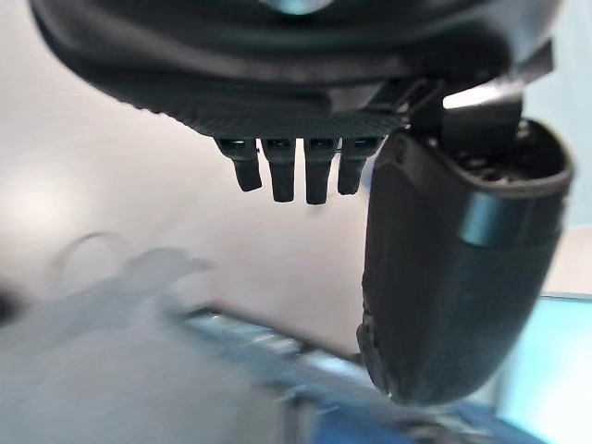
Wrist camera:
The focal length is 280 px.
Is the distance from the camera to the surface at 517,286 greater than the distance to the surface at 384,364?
no
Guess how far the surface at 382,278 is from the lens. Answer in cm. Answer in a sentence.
The surface at 382,278 has a depth from the camera of 7.6 centimeters.
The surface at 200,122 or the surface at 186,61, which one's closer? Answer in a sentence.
Between the surface at 200,122 and the surface at 186,61, the nearer to the camera turns out to be the surface at 186,61.
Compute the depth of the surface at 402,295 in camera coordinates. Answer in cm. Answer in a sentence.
In camera coordinates, the surface at 402,295 has a depth of 6.8 centimeters.
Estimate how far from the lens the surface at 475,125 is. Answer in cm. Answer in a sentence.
Along the camera's viewing axis, the surface at 475,125 is 5.1 centimeters out.
